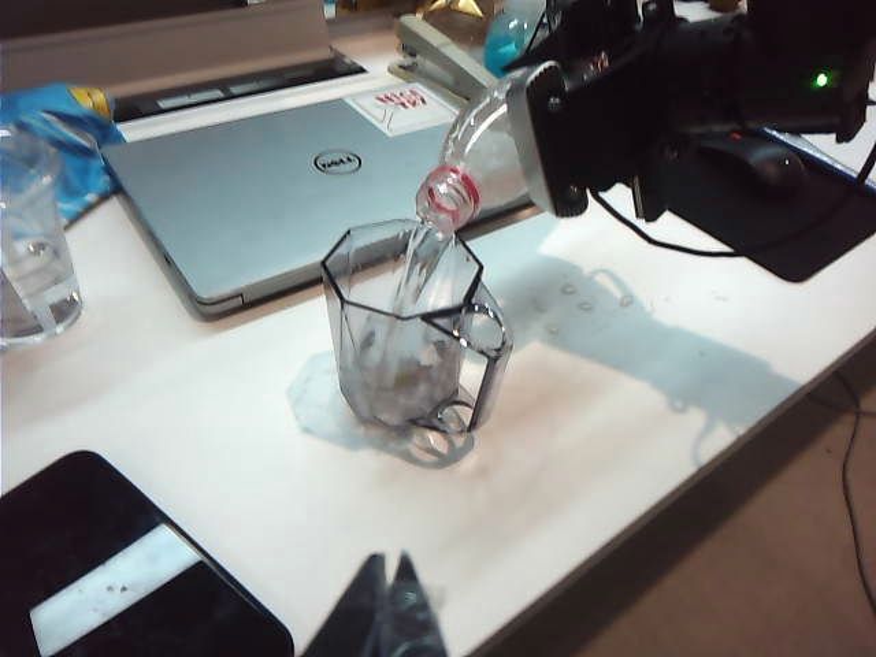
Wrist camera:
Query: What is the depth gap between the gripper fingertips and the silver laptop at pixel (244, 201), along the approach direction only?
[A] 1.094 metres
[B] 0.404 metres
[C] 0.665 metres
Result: B
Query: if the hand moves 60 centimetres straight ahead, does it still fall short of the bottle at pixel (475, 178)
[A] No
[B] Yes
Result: A
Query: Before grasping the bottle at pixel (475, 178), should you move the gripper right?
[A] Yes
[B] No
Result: A
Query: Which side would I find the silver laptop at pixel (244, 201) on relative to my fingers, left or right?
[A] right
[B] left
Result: B
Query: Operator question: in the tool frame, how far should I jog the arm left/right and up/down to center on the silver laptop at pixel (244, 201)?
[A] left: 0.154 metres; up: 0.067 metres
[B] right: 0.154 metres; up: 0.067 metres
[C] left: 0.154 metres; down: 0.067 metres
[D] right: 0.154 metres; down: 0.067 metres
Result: C
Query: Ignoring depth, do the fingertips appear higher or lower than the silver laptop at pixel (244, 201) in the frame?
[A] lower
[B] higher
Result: A
